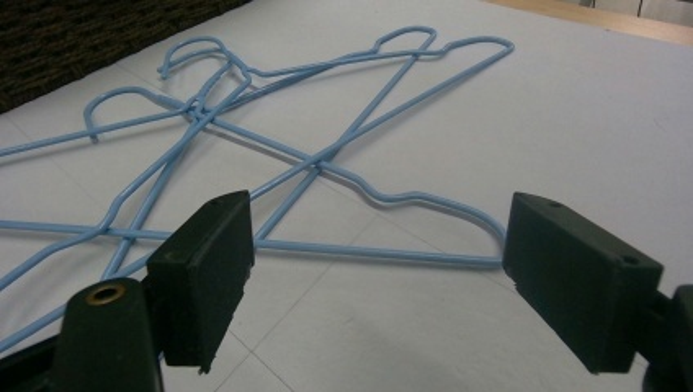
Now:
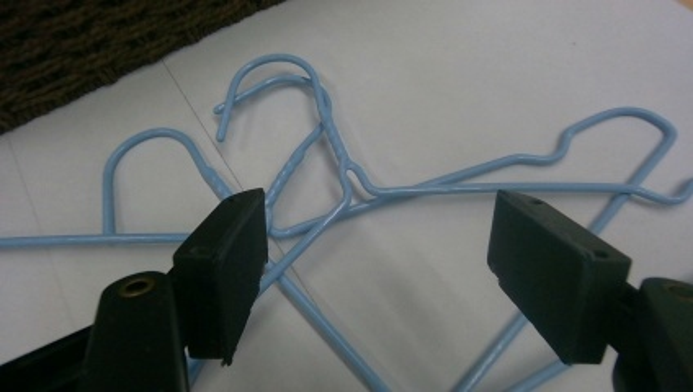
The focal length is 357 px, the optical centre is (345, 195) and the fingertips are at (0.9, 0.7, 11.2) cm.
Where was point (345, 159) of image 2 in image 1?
[244, 67]
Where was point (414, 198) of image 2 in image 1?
[294, 83]
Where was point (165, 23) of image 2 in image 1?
[116, 35]
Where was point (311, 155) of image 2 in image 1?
[224, 79]
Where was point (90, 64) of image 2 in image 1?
[66, 61]
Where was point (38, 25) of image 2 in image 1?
[33, 31]
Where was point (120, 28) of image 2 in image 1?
[86, 37]
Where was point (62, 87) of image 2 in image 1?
[46, 77]
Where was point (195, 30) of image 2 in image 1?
[136, 41]
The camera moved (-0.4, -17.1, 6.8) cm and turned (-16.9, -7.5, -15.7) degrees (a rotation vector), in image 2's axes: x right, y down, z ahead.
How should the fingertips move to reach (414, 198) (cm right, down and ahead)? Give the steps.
Match in image 1: (294, 83)
Lens distortion: small
Corrected for the turn = (294, 83) rotated by (16.9, 7.5, 15.7) degrees = (389, -52)
Parallax in y = -52 − 198 = -250 px
Pixels from centre = -52 − 195 = -247 px
Depth = (focal length × move down − pixels from centre × move ahead) / parallax = (357 × (-17.1) − (-247) × 6.8) / (-250) = (-6104.7 − (-1679.6)) / (-250) = -4425.1 / (-250) = 17.7 cm
Right of the camera = (x − centre x) × depth / focal length = (414 − 345) × 17.7 / 357 = 3.4 cm
Down from the camera = (y − centre y) × depth / focal length = (198 − 195) × 17.7 / 357 = 0.1 cm
From the fingertips = (right, down, depth) − fingertips = (3.4, 0.1, 17.7) − (0.9, 0.7, 11.2) = (2.5, -0.6, 6.5) cm
Between the fingers? no
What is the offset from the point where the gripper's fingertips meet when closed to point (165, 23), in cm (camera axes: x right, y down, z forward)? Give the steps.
Match in image 1: (116, 35)
Lens distortion: small
Corrected for the turn = (116, 35) rotated by (16.9, 7.5, 15.7) degrees = (207, -160)
Parallax in y = -160 − 23 = -183 px
Pixels from centre = -160 − 195 = -355 px
Depth = (focal length × move down − pixels from centre × move ahead) / parallax = (357 × (-17.1) − (-355) × 6.8) / (-183) = (-6104.7 − (-2414)) / (-183) = -3690.7 / (-183) = 20.2 cm
Right of the camera = (x − centre x) × depth / focal length = (165 − 345) × 20.2 / 357 = -10.2 cm
Down from the camera = (y − centre y) × depth / focal length = (23 − 195) × 20.2 / 357 = -9.7 cm
From the fingertips = (right, down, depth) − fingertips = (-10.2, -9.7, 20.2) − (0.9, 0.7, 11.2) = (-11.1, -10.4, 9.0) cm
Between the fingers? no
